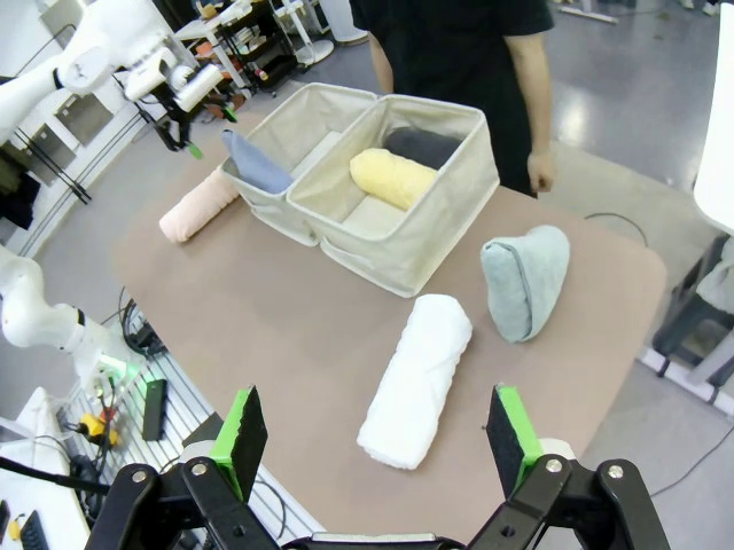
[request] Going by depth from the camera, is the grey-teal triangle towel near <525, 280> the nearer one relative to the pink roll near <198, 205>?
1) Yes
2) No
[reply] 1
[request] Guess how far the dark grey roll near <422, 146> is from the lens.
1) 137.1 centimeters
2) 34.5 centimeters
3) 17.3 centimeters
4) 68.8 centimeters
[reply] 4
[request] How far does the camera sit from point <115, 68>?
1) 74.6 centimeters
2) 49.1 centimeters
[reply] 2
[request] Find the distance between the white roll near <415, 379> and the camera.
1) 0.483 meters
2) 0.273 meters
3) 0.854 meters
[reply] 1
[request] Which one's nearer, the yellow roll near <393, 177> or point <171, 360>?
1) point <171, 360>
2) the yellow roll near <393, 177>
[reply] 2
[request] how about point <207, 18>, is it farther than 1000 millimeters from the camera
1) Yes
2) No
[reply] 1
